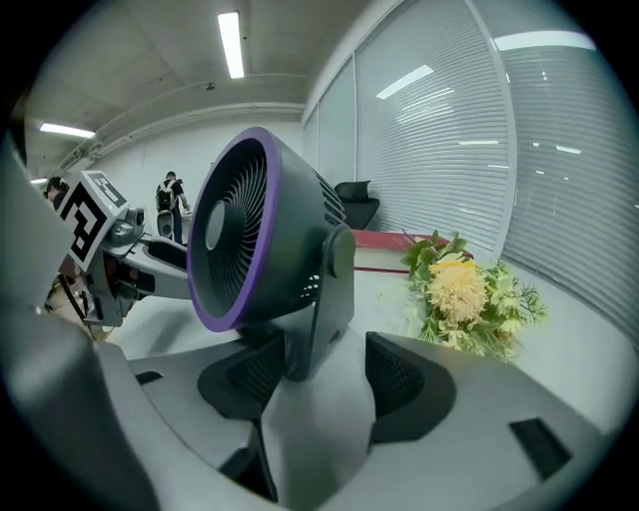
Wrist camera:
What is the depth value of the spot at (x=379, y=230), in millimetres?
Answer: 1042
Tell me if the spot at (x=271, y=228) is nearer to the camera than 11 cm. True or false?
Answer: True
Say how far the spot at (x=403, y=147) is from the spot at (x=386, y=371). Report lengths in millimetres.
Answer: 1046
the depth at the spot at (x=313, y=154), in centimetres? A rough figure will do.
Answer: 224
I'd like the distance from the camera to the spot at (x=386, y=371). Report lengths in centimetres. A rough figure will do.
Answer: 7
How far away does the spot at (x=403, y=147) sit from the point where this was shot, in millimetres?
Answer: 695
